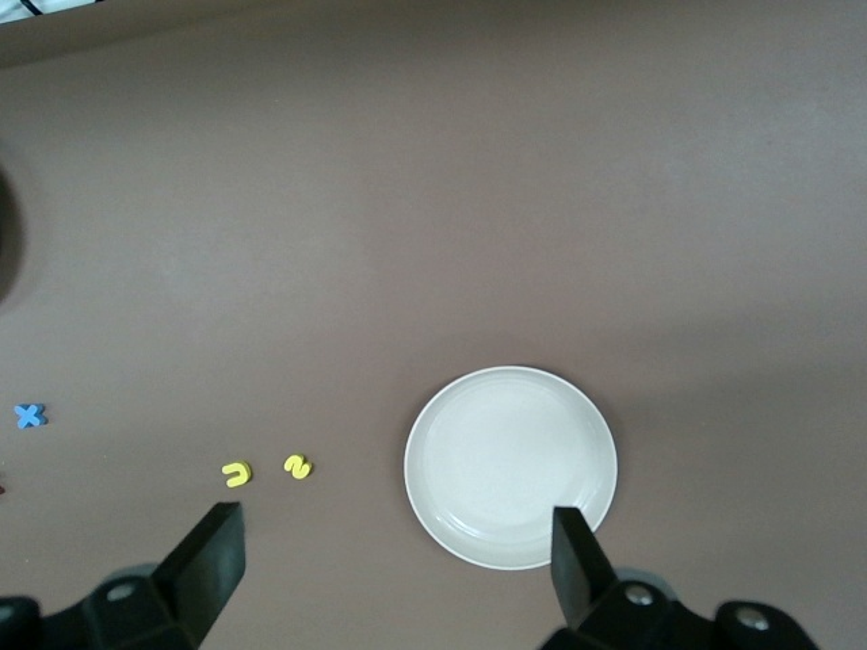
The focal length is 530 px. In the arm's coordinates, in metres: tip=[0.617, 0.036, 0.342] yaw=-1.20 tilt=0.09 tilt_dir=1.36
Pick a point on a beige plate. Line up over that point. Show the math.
Beige plate: at (510, 466)
Spot straight below the gripper: (448, 364)
Gap right in the image ~ 0.059 m
Gap up in the image ~ -0.100 m
Image right, in the arm's axes = (cos(yaw), sin(yaw)) = (cos(-1.20), sin(-1.20)) = (0.362, -0.932)
Image up, in the arm's axes = (-sin(yaw), cos(yaw)) = (0.932, 0.362)
Move = gap right * image right + gap up * image up = 0.059 * (0.362, -0.932) + (-0.100) * (0.932, 0.362) = (-0.072, -0.091) m
Goal = tip + move = (0.617, 0.036) + (-0.072, -0.091) = (0.545, -0.055) m
Distance to move = sqrt((-0.072)**2 + (-0.091)**2) = 0.116 m
Already lined up (within 0.02 m)? 0.116 >= 0.02, so no
